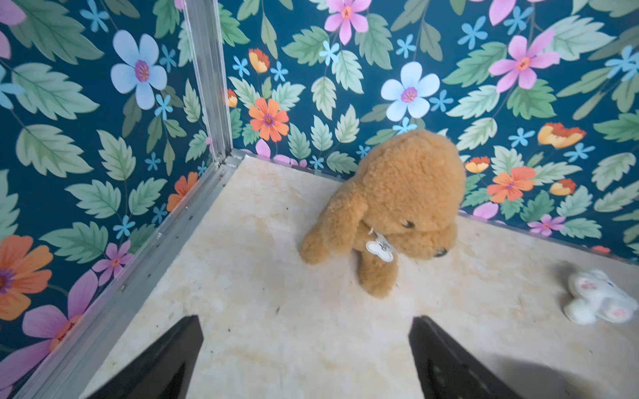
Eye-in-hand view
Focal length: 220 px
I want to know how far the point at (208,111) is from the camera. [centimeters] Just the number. 44.4
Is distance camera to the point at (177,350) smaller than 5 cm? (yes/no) no
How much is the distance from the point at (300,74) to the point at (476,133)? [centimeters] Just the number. 32.1
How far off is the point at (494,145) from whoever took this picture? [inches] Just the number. 15.6
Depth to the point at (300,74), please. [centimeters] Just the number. 38.9
